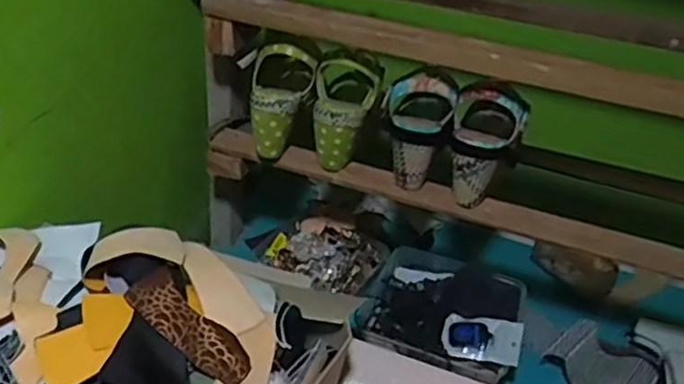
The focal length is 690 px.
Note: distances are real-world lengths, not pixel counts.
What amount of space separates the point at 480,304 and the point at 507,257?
218mm

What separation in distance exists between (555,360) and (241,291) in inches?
21.34

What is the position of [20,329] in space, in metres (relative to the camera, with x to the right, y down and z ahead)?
(-0.269, 0.115, 0.558)

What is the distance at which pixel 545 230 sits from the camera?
83.1 centimetres

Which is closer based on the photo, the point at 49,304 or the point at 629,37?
the point at 49,304

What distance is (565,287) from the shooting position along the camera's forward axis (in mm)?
1140

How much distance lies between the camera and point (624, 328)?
3.517 feet

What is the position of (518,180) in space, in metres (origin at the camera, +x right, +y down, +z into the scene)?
(0.260, -0.018, 1.038)

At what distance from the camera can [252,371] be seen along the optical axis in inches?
22.60

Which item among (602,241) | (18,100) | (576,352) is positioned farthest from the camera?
(576,352)

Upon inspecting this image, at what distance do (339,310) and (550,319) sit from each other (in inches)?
15.66

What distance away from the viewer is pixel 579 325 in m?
1.04

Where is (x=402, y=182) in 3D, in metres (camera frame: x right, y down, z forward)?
(0.074, -0.011, 0.845)

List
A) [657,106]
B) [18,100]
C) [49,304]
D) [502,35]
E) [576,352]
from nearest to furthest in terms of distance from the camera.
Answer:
[49,304], [18,100], [657,106], [502,35], [576,352]

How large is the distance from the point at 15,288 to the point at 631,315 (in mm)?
945

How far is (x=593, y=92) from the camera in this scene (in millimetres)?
752

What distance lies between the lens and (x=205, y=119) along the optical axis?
0.99 m

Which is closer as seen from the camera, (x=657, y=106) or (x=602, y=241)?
(x=657, y=106)

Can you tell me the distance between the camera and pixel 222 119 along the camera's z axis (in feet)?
3.21

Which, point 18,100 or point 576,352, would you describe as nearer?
point 18,100

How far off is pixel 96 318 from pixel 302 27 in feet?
1.33

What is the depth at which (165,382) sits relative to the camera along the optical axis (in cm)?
54.6

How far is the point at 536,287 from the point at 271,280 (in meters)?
0.51
